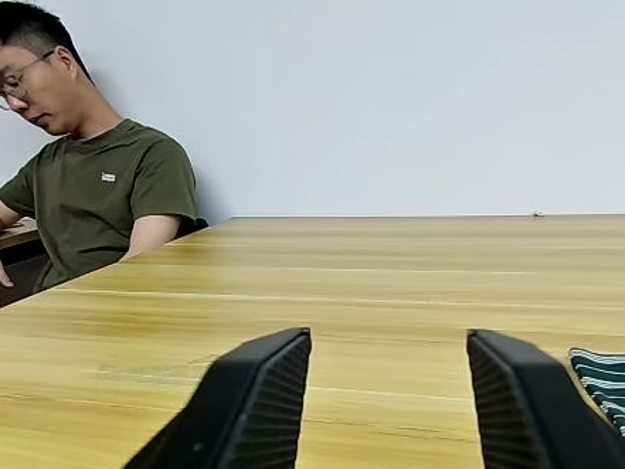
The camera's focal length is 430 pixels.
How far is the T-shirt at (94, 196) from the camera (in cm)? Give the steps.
Real span ≈ 34.3 cm
Edge pixels: (37, 221), (186, 157)
Span in the image = √((186 − 37)² + (221 − 157)²) = 162 px
Distance from the camera = focal length × real span ÷ span in the image = 430 × 34.3 ÷ 162 = 91.0 cm
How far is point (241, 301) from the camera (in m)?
0.523
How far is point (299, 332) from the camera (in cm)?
9.2
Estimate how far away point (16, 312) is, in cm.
51.2
